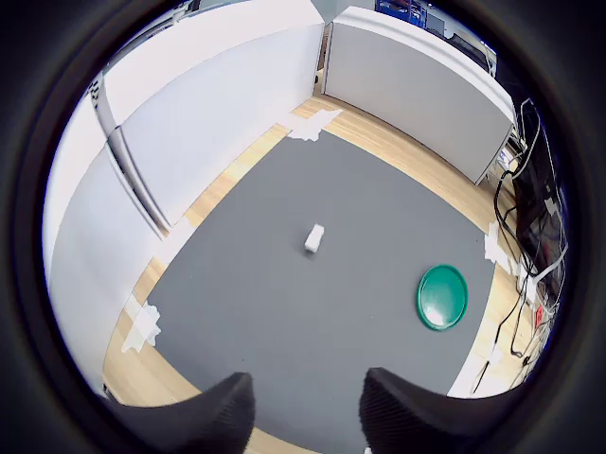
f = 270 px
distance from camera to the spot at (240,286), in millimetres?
279 mm
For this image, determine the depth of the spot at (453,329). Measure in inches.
10 in
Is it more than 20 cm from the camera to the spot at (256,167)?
Yes
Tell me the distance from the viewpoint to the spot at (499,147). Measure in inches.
11 in
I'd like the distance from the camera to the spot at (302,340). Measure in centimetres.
26 cm
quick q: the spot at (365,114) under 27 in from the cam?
Yes
